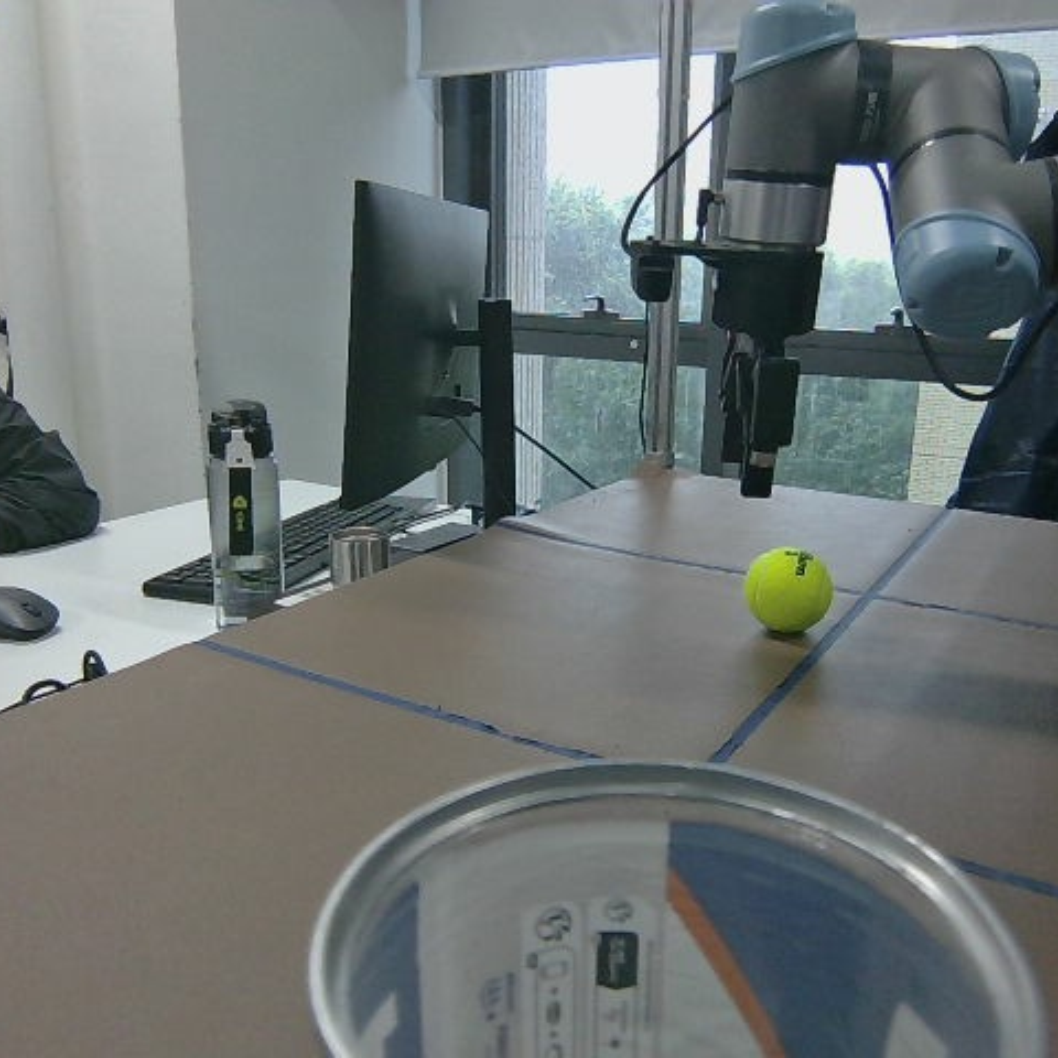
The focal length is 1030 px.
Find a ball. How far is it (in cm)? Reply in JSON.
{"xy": [785, 583], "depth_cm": 77.9}
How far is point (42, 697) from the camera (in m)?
0.71
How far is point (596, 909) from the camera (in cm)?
16.1
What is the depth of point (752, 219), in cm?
64.8
